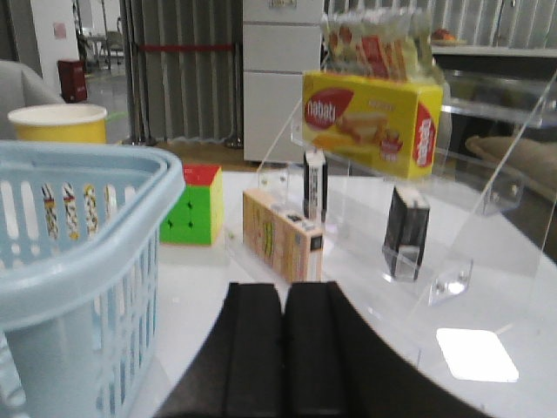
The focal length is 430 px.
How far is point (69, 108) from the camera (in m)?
0.617
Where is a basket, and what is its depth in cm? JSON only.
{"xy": [83, 208], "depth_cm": 39.6}
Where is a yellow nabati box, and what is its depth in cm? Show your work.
Pixel: (376, 122)
Edges: (364, 164), (373, 79)
Apparent span = sqrt((373 - 364)**2 + (164 - 79)**2) = 85 px
Actual span ~ 9.4 cm
Distance from the camera = focal length * actual span / apparent span = 430 * 9.4 / 85 = 47.6 cm
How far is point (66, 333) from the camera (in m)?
0.224
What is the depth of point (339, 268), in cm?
56.8
